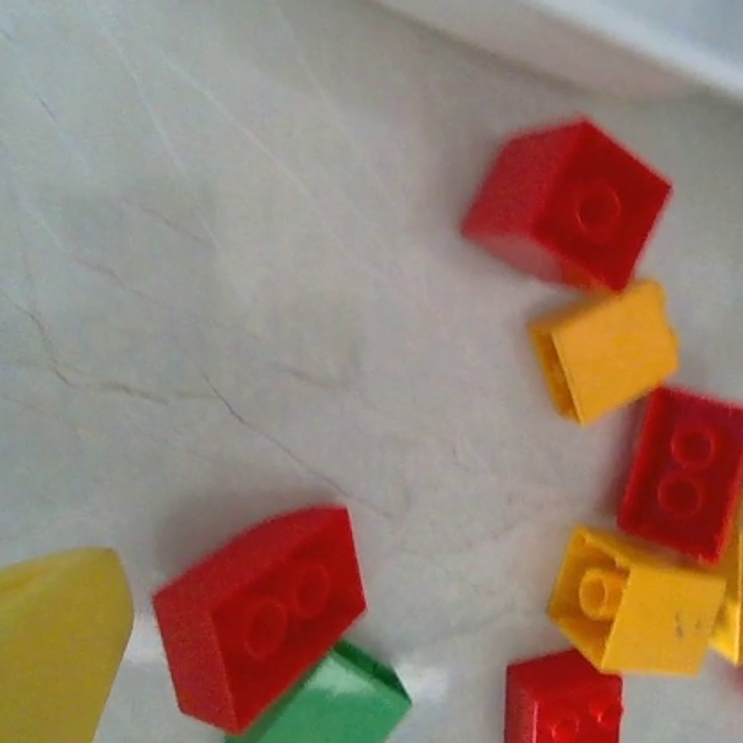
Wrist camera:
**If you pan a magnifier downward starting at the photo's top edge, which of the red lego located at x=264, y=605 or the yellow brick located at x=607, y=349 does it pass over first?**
the yellow brick

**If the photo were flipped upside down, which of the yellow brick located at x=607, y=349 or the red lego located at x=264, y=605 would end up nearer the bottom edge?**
the yellow brick

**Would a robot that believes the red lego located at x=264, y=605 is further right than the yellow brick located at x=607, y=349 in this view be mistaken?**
yes

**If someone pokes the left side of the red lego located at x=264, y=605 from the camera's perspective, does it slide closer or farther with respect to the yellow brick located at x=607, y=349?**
closer

